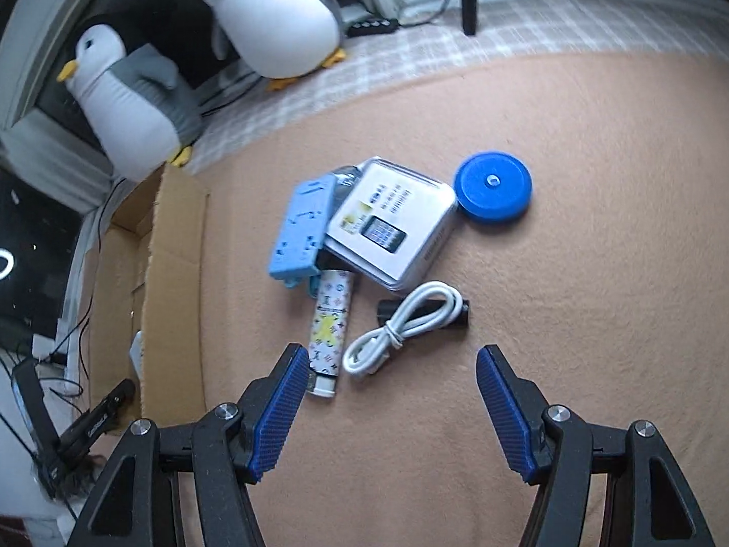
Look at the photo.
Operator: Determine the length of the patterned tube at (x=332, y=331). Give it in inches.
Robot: 3.2 inches.
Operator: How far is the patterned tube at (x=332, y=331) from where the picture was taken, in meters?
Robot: 0.190 meters.
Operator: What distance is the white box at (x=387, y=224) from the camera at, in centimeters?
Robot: 18.4 centimeters.
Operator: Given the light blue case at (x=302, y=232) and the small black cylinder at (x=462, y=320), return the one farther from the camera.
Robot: The light blue case.
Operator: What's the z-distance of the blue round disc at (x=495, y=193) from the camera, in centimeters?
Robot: 17.9 centimeters.
